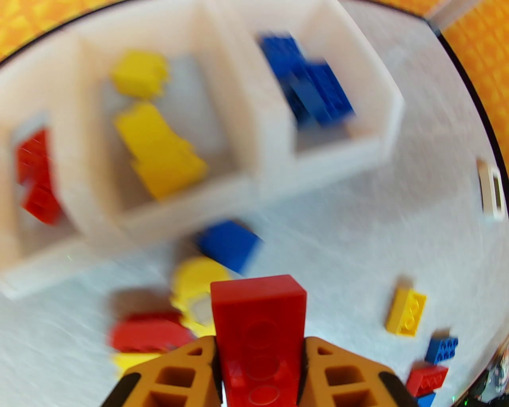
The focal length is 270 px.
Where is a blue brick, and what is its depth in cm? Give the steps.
Pixel: (228, 243)
Edge pixels: (205, 230), (250, 256)
Apparent size = √((250 − 205)² + (256 − 230)²) = 52 px
True size ≈ 3.8 cm
Distance = focal length × true size / apparent size = 270 × 3.8 / 52 = 19.7 cm
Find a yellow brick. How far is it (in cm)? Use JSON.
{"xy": [408, 303], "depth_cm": 21.8}
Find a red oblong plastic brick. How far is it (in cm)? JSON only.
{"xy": [259, 314], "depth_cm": 8.2}
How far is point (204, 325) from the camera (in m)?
0.168
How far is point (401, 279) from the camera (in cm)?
24.1
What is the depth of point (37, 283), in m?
0.143
